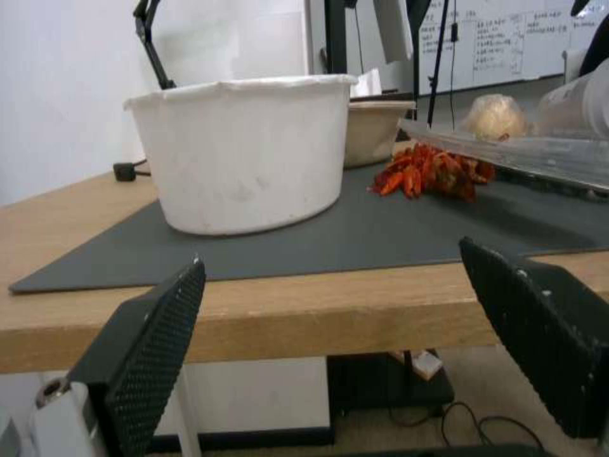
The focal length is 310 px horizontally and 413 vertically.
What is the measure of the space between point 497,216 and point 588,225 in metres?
0.054

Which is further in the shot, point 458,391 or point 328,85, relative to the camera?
point 458,391

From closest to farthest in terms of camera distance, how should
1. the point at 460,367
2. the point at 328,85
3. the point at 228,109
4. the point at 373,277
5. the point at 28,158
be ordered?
the point at 373,277 < the point at 228,109 < the point at 328,85 < the point at 28,158 < the point at 460,367

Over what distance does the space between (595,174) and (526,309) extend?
0.111 metres

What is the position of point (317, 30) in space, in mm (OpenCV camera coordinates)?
(114, -1178, 2355)

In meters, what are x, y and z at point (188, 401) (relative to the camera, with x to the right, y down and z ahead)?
(-0.373, 0.408, 1.008)

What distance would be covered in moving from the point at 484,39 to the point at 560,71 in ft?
1.935

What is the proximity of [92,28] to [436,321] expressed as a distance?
917mm

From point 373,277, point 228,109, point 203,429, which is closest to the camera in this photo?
point 373,277

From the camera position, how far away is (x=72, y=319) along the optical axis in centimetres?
17.8

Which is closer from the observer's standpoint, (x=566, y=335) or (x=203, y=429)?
(x=566, y=335)

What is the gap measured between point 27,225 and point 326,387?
0.827 metres

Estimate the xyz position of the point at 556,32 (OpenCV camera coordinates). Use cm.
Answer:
(179.3, -107.8, 214.4)

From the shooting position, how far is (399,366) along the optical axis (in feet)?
3.876

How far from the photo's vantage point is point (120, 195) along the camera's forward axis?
48.5 centimetres

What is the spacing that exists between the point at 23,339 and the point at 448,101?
9.206 feet

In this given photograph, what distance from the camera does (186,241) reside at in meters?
0.264

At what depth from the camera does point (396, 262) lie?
19.4 centimetres

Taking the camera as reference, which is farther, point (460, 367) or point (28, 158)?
point (460, 367)

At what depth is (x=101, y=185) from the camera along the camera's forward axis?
0.587 metres

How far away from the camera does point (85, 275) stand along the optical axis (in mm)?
224

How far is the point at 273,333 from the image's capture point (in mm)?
164

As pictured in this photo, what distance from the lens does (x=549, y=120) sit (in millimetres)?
490
